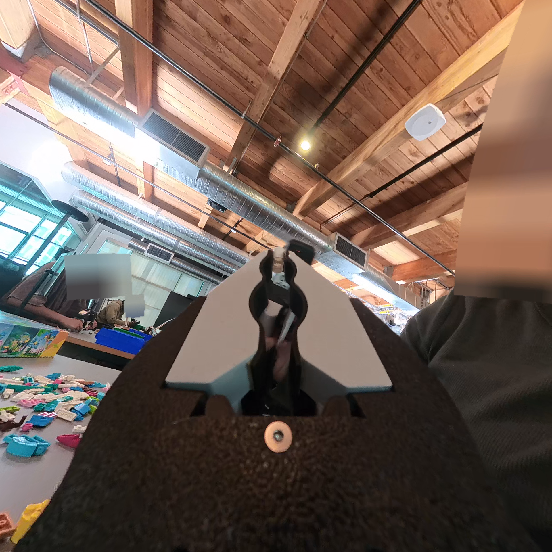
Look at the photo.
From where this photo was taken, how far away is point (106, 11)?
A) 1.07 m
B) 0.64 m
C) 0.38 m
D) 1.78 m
D)
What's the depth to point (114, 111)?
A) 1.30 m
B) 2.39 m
B)
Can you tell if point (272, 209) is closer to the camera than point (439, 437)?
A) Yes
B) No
B)
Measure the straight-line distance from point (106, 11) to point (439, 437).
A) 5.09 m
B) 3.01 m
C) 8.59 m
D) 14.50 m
B)
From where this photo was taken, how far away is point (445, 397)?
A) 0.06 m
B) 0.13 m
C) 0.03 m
A)
